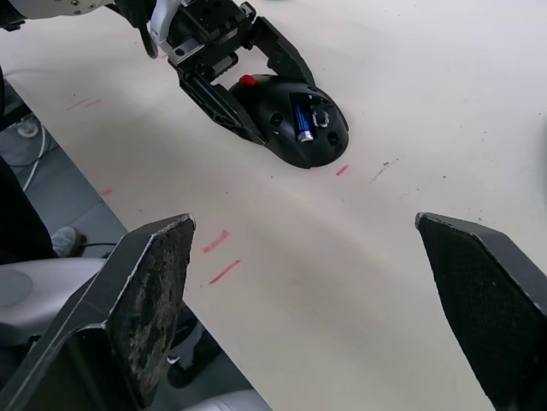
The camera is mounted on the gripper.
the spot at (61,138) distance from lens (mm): 290
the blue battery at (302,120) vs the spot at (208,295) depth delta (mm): 34
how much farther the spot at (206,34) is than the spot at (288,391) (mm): 55
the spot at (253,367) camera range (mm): 174
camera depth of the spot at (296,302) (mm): 189
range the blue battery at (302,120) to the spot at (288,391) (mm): 168
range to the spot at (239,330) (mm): 185
